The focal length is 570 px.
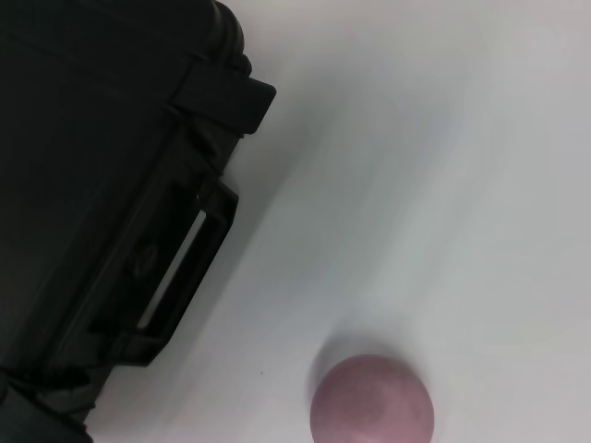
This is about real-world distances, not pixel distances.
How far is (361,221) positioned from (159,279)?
0.127 metres

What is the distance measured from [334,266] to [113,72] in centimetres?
16.8

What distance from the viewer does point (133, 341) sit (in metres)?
0.307

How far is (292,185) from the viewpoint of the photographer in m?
0.353

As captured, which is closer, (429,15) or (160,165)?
(160,165)

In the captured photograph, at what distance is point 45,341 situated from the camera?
257 millimetres

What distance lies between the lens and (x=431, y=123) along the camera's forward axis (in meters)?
0.351

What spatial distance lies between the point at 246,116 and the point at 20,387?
0.496ft

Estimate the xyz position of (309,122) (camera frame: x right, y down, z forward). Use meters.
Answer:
(0.018, -0.058, 0.355)

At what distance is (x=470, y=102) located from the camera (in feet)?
1.150

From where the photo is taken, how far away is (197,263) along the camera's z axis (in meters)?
0.335

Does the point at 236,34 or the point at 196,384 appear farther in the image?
the point at 196,384

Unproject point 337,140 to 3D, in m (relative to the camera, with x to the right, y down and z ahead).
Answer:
(0.035, -0.047, 0.353)

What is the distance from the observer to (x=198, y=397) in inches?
13.66

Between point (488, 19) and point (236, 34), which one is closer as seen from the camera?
point (236, 34)

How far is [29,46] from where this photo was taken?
0.891 feet

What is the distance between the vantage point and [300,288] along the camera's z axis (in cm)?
34.8

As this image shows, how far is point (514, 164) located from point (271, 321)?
174 mm

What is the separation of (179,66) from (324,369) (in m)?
0.194

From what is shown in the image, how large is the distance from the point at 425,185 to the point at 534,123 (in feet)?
0.246

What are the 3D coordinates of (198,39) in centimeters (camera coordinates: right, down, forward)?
(-3.8, -8.1, 26.4)
